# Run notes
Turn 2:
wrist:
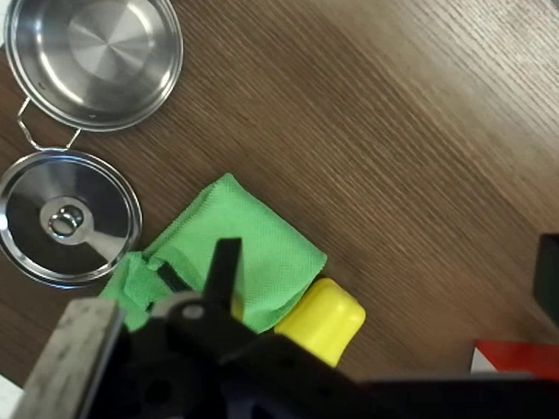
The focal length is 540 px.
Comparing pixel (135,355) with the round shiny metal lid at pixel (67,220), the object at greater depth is the round shiny metal lid at pixel (67,220).
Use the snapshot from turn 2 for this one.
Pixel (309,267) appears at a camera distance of 34.8 cm.
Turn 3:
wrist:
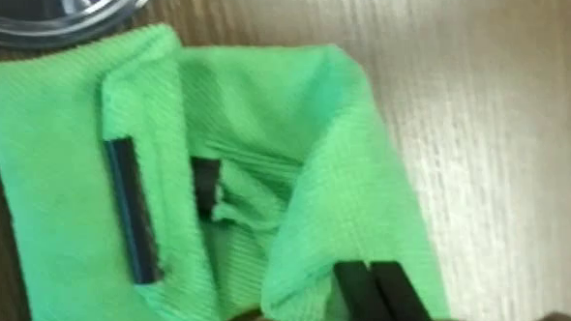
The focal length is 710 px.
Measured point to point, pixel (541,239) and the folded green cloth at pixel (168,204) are 14.9 cm apart.
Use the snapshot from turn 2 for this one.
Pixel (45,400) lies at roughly 9.0 cm from the camera.
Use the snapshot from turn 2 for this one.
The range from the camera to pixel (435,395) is 9.4 cm.
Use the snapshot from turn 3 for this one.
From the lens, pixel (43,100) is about 22.7 cm away.
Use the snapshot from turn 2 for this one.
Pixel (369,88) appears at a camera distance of 35.2 cm.
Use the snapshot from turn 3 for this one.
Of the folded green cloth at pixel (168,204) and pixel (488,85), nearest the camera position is the folded green cloth at pixel (168,204).
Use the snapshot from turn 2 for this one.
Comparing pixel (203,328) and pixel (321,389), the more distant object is pixel (203,328).
